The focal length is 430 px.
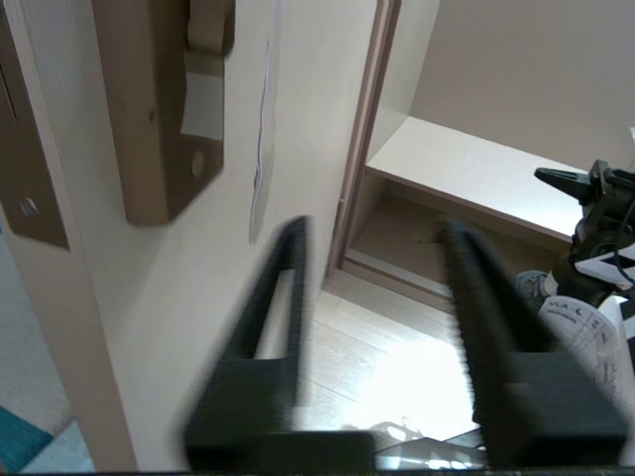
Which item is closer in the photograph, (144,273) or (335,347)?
(144,273)

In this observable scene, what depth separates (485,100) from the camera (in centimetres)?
135.5

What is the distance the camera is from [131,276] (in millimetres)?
247

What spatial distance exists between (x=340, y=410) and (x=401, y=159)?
2.327ft

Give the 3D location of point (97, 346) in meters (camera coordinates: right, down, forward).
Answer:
(-0.123, 0.061, 0.246)

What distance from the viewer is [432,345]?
1.284 m

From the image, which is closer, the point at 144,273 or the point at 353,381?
the point at 144,273

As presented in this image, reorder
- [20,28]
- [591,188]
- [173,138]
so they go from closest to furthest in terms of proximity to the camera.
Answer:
1. [20,28]
2. [173,138]
3. [591,188]

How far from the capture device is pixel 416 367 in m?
1.215

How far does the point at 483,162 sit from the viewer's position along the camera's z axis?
1.318 metres

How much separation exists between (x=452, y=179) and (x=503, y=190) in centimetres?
15.2

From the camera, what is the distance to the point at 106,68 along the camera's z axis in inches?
6.91

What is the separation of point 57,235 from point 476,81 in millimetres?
1386

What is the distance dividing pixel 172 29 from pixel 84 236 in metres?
0.098

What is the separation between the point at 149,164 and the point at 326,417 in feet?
3.182

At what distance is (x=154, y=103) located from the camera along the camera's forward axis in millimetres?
185

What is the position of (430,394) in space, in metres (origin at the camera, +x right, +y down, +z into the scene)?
(0.315, 0.431, 1.160)

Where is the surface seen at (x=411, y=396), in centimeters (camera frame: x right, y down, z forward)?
(25.5, 43.0, 113.9)

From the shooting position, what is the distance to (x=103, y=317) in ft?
0.759

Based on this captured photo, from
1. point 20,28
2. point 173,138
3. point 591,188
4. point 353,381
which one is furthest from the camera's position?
point 353,381

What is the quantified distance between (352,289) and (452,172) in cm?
47.4

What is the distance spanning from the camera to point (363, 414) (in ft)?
3.522

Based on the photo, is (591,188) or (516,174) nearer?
(591,188)
